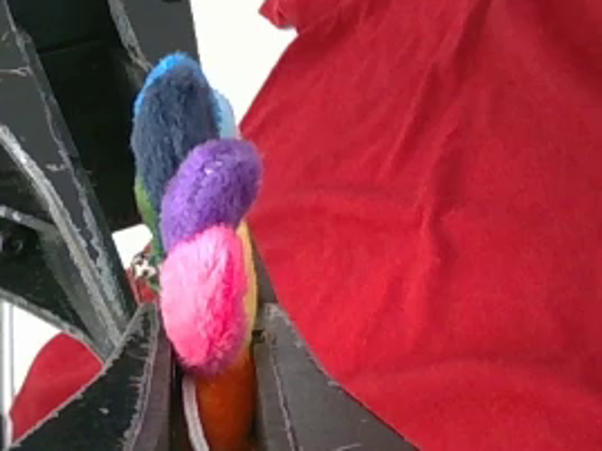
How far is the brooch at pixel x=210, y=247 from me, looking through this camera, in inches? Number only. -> 4.4
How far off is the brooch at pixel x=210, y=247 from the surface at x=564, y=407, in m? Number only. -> 0.190
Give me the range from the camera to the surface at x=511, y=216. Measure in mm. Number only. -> 327
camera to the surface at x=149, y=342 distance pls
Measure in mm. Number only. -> 120
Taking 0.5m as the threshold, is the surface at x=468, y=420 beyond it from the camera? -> No
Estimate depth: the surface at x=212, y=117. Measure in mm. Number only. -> 123
